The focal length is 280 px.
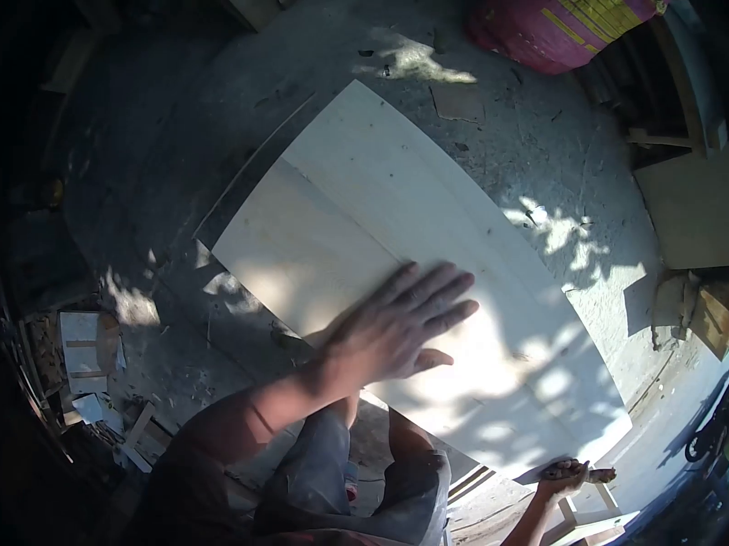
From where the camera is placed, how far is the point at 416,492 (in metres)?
0.530

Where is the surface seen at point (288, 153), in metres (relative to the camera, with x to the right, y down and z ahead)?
(-0.093, -0.145, 0.309)

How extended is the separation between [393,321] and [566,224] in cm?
94.8

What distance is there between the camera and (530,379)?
35.5 centimetres

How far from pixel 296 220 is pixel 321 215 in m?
0.032

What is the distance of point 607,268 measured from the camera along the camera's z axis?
869mm

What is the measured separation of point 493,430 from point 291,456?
38.3 centimetres

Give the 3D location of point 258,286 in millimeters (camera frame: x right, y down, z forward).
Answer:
(-137, 17, 346)

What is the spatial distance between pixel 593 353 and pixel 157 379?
5.970 feet

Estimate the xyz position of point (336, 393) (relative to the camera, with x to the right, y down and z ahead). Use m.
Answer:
(-0.032, 0.138, 0.301)

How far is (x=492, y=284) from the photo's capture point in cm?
32.8

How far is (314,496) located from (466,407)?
332mm

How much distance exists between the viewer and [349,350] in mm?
311

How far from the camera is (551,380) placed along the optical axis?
35.3cm

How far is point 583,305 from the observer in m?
0.921

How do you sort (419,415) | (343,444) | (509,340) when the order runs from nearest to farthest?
(509,340) < (419,415) < (343,444)

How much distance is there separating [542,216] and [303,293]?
0.910 meters

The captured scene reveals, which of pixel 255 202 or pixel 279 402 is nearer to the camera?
pixel 279 402

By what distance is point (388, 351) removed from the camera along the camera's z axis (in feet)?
1.023

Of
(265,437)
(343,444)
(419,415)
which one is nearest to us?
(265,437)

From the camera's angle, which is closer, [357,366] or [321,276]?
[357,366]

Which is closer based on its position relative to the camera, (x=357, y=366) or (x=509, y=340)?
(x=357, y=366)

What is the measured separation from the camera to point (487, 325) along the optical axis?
342 millimetres
